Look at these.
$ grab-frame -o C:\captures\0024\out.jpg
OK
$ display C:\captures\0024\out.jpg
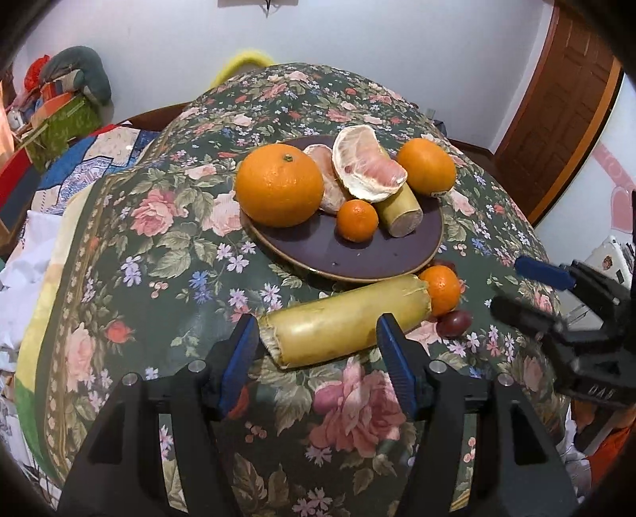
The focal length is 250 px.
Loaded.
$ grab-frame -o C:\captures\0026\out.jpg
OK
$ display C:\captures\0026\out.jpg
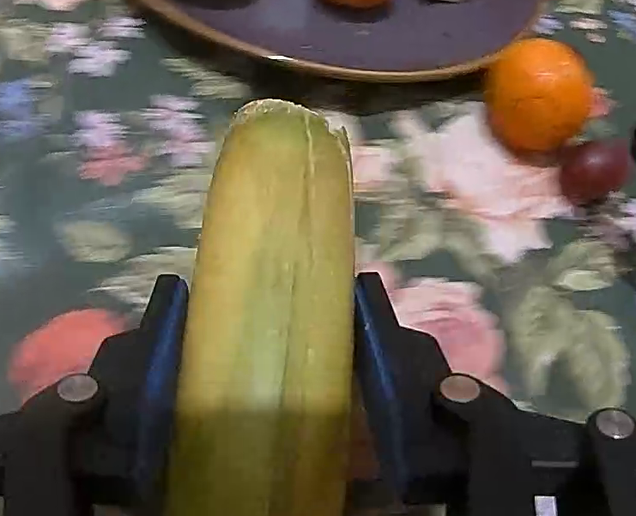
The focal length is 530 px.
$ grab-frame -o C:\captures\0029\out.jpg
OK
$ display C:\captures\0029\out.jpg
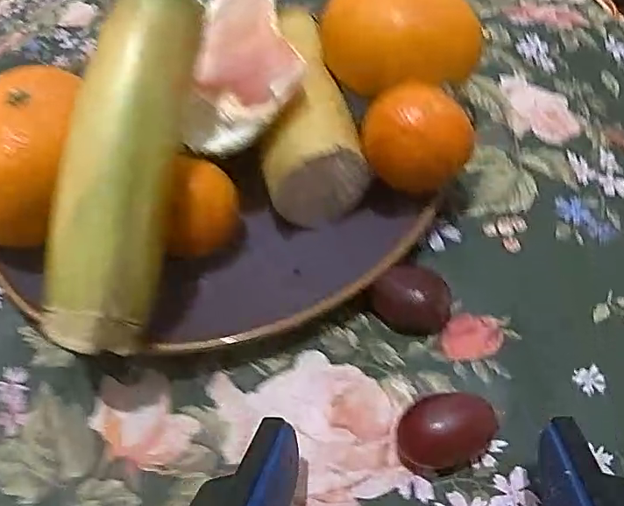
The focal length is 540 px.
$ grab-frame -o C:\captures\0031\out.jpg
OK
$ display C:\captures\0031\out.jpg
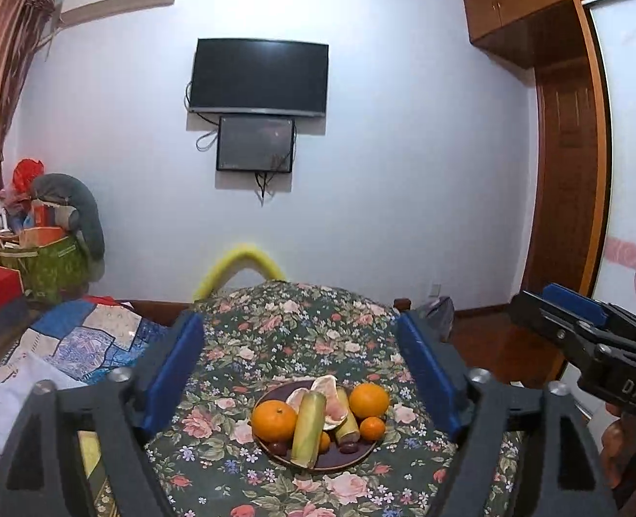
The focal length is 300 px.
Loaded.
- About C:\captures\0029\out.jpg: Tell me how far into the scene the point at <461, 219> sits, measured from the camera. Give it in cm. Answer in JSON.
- {"estimate_cm": 18.8}
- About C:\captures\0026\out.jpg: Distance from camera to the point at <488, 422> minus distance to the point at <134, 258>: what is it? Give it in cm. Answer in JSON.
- {"estimate_cm": -5.6}
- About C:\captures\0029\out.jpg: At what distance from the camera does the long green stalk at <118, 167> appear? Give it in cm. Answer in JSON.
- {"estimate_cm": 13.7}
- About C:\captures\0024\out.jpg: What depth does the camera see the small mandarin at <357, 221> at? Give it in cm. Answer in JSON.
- {"estimate_cm": 18.2}
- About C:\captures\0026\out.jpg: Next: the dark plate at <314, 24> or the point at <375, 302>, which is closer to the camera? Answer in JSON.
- {"estimate": "point at <375, 302>"}
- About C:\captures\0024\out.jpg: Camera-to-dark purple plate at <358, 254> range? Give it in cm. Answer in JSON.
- {"estimate_cm": 19.3}
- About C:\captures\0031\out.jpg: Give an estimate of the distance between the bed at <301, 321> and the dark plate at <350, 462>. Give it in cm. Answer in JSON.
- {"estimate_cm": 45.7}
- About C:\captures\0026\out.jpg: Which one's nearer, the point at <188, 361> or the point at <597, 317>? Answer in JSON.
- {"estimate": "point at <188, 361>"}
